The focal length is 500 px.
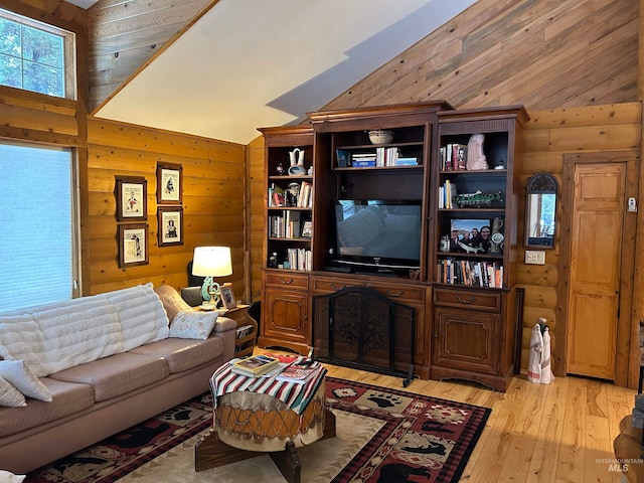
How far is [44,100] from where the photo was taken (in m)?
3.78

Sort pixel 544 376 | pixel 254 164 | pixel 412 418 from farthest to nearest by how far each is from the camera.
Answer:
pixel 254 164, pixel 544 376, pixel 412 418

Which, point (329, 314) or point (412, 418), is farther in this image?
point (329, 314)

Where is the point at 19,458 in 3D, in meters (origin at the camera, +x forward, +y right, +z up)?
(2.61, -1.57, -1.13)

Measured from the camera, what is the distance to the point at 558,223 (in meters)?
4.39

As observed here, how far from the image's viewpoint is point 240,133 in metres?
5.70

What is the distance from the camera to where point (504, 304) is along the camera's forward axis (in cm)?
410

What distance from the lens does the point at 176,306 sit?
4188mm

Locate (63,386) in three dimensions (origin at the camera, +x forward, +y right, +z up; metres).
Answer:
(2.89, -1.48, -0.84)

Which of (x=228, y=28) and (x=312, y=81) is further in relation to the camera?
(x=312, y=81)

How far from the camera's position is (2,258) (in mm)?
3590

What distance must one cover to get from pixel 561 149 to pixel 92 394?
4083 millimetres

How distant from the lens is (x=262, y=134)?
5738 mm

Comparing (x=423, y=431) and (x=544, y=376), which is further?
(x=544, y=376)

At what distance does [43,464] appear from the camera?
2748 mm

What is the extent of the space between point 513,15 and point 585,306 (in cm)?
269

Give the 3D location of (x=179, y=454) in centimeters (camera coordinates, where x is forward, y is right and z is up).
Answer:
(298, -85, -126)

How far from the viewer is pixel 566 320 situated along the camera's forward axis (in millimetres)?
4434

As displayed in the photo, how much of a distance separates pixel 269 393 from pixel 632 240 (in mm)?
3290

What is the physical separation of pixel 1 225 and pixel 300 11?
273 cm

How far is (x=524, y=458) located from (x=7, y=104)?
13.6 feet

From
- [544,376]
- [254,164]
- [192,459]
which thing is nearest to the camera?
[192,459]

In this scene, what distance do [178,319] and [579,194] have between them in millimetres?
3549
